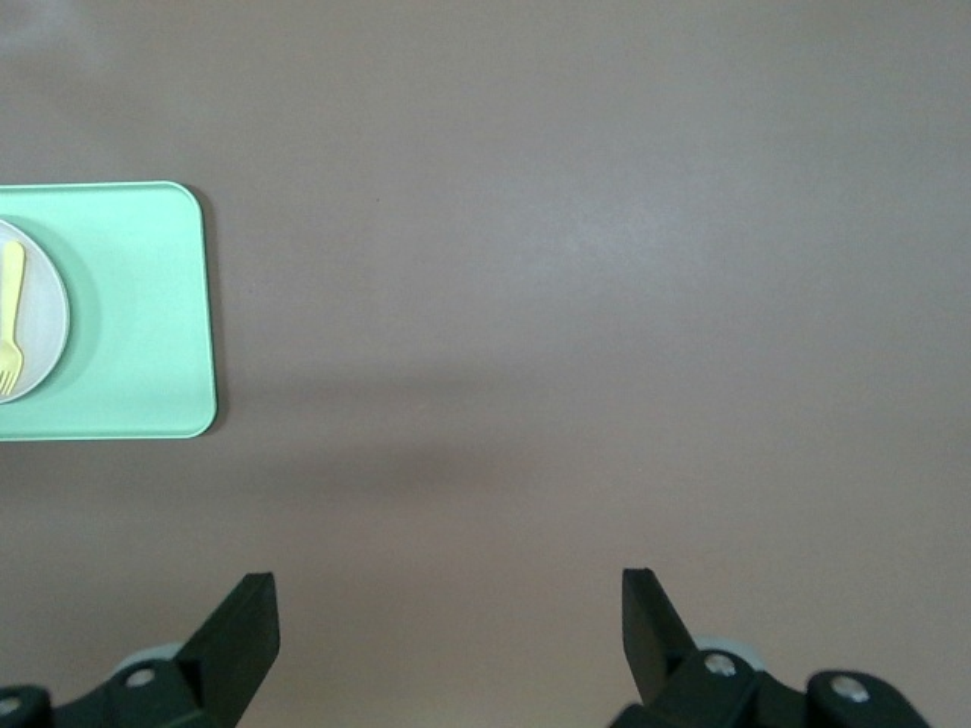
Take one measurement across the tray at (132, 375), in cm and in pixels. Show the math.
Actual size ~ 26.7 cm
Edge pixels: (108, 184), (108, 437)
Apparent size = 437 - 184 = 253 px
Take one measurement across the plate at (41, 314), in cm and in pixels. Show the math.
Actual size ~ 15.4 cm
Edge pixels: (34, 241), (34, 389)
Apparent size = 389 - 241 = 148 px
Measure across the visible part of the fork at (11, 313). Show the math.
Actual size ~ 15.9 cm
Edge pixels: (10, 393), (13, 242)
Apparent size = sqrt((13 - 10)**2 + (393 - 242)**2) = 151 px
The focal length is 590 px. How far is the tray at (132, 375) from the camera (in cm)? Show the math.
Distance = focal length * actual size / apparent size = 590 * 26.7 / 253 = 62.3 cm
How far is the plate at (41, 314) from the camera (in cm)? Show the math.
Distance = focal length * actual size / apparent size = 590 * 15.4 / 148 = 61.4 cm
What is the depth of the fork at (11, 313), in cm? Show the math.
Distance = focal length * actual size / apparent size = 590 * 15.9 / 151 = 62.1 cm
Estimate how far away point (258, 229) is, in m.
0.60
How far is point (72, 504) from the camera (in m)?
0.64
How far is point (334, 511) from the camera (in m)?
0.63
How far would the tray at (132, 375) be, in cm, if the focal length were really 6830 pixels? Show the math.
Distance = focal length * actual size / apparent size = 6830 * 26.7 / 253 = 720.8 cm
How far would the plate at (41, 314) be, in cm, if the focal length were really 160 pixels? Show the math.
Distance = focal length * actual size / apparent size = 160 * 15.4 / 148 = 16.6 cm
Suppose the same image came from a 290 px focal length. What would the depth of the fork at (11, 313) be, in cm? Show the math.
Distance = focal length * actual size / apparent size = 290 * 15.9 / 151 = 30.5 cm
